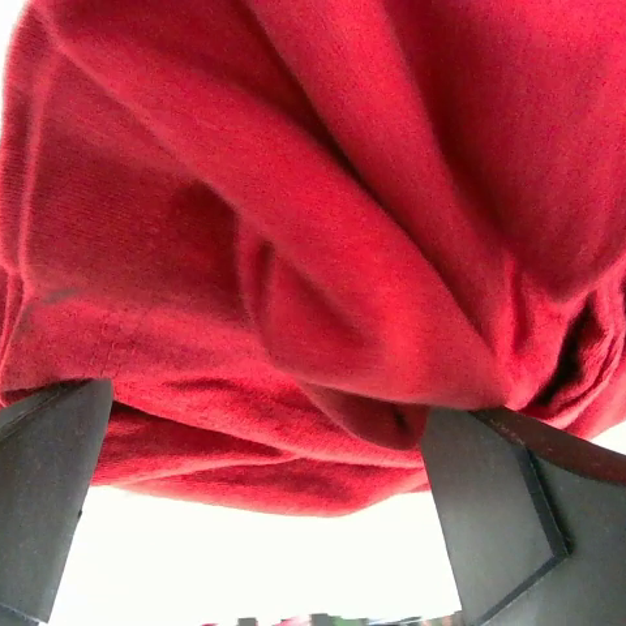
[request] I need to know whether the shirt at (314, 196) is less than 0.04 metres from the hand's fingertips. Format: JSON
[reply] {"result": false}
